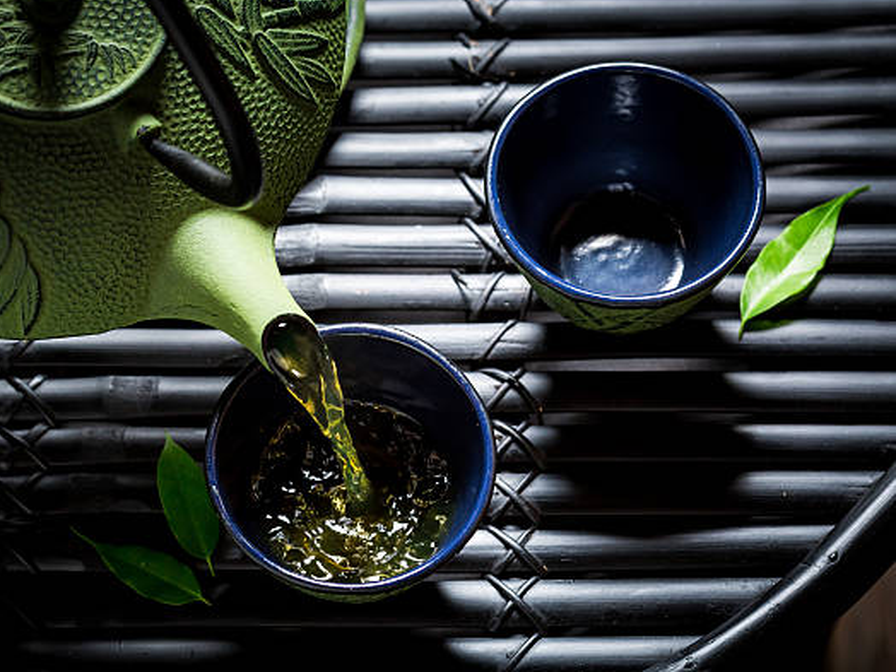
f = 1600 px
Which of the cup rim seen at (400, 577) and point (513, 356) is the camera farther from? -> Point (513, 356)
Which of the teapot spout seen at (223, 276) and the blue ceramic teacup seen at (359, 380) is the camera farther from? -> The blue ceramic teacup
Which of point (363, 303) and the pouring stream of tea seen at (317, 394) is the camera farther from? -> Point (363, 303)
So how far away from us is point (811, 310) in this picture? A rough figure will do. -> 47 centimetres
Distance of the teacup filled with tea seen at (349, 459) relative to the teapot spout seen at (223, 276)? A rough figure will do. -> 7 centimetres
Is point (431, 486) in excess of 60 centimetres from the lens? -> Nope
